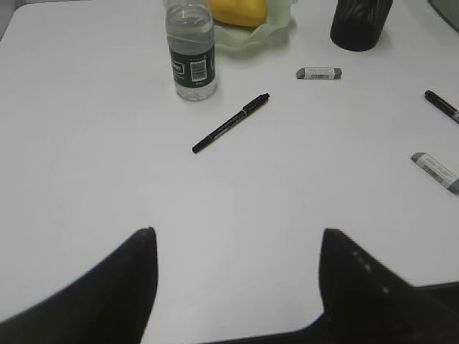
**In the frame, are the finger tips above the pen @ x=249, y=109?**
no

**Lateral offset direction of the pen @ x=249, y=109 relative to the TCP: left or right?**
right

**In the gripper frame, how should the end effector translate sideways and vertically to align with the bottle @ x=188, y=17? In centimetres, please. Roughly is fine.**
5 centimetres to the left; 8 centimetres up

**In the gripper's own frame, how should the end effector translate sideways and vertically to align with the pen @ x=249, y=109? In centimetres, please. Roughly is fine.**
2 centimetres to the right; 3 centimetres down

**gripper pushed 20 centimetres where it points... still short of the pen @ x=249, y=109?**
yes

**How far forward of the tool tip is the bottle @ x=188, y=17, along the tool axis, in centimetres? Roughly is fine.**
~35 centimetres

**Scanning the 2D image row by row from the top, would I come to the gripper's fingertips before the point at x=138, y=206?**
no

